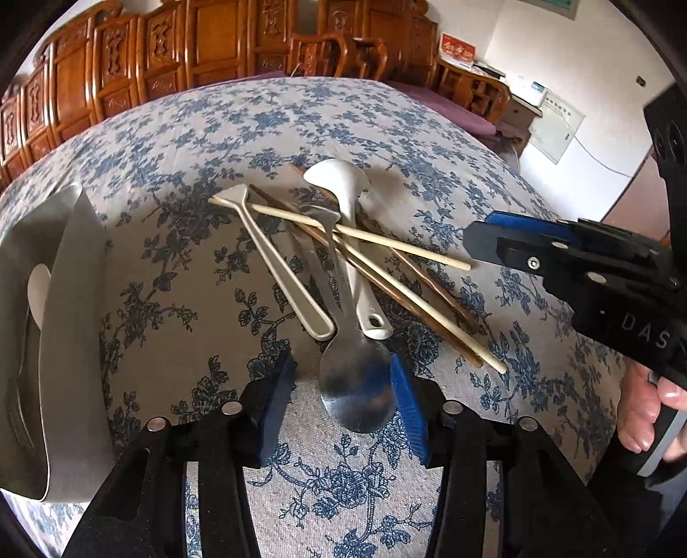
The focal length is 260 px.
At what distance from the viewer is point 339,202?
18.3cm

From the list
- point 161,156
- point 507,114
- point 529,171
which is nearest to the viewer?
point 161,156

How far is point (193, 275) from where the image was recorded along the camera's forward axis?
14.7 centimetres

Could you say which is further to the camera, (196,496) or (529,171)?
(529,171)

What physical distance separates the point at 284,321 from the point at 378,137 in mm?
271

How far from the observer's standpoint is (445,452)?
63 millimetres

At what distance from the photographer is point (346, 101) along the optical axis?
372mm

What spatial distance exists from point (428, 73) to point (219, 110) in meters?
1.387

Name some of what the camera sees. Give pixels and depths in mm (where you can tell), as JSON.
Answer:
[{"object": "white ladle", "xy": [339, 180], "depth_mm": 185}, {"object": "grey-white box", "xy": [73, 275]}, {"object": "flat white spatula", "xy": [275, 262], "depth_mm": 153}, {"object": "metal spoon", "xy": [357, 391], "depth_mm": 115}]

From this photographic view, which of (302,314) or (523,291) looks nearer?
(302,314)

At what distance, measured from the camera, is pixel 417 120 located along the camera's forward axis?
1.208ft

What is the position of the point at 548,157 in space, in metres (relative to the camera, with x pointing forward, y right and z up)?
(1.113, 1.290, 0.843)

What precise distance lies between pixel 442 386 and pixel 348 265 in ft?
0.304

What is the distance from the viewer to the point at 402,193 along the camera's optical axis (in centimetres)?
22.7

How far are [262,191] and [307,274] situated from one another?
0.301 ft

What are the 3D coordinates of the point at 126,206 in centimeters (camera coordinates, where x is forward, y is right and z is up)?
(17.1, -19.7, 7.8)

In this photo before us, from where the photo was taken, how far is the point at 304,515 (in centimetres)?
8.8

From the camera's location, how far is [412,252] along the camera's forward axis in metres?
0.168
